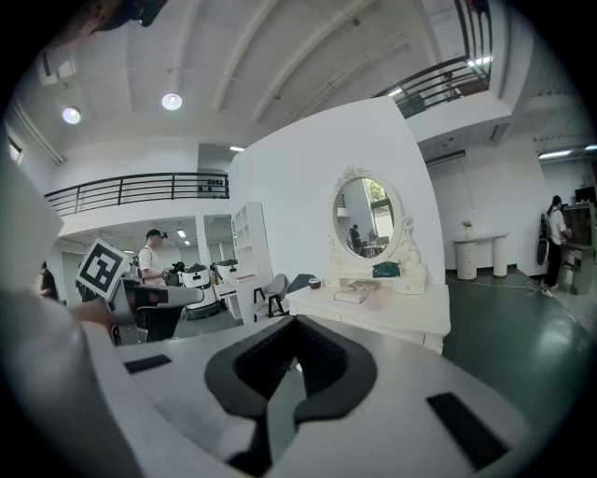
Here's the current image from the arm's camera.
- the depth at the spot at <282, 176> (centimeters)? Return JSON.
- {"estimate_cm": 160.2}
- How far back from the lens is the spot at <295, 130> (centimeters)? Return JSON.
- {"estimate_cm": 132.9}
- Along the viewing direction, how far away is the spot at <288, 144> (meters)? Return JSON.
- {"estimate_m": 1.439}
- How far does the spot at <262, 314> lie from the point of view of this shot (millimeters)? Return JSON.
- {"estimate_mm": 1449}
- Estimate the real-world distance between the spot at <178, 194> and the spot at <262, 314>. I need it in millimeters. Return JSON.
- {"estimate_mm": 3743}
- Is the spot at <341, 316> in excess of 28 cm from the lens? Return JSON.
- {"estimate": true}
